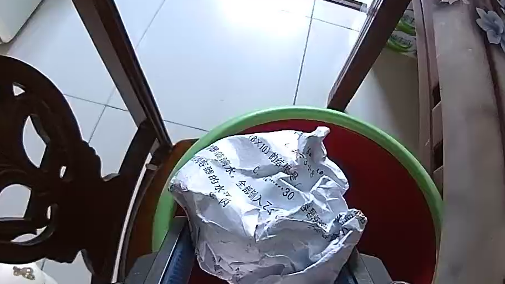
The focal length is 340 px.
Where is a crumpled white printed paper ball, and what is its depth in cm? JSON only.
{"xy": [269, 207], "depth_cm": 9.3}
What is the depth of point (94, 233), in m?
0.352
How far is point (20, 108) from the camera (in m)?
0.224
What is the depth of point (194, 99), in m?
1.066
